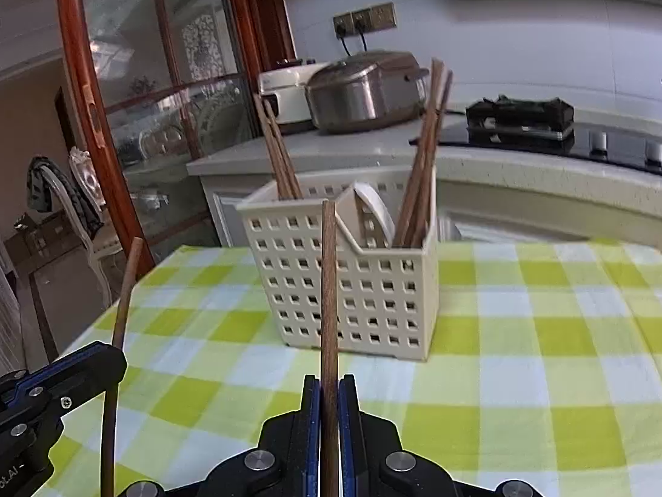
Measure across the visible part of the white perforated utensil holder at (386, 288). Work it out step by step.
True span ≈ 15.9 cm
Edges: (335, 171), (339, 348)
Span in the image = √((339 - 335)² + (348 - 171)²) = 177 px
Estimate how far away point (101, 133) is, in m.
0.947
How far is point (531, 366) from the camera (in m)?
0.278
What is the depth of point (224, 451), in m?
0.268
